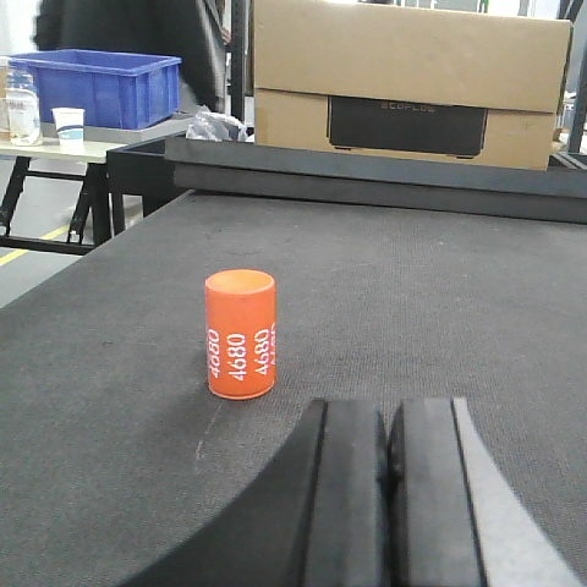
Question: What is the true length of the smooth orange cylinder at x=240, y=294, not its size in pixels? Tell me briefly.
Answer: 8.8 cm end to end.

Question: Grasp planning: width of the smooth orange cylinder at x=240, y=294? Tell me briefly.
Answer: About 4.4 cm, judging by the image.

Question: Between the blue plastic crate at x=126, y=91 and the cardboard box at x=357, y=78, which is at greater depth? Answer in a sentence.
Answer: The blue plastic crate sits farther back.

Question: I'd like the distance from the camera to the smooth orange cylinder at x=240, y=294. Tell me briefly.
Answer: Approximately 38.9 cm.

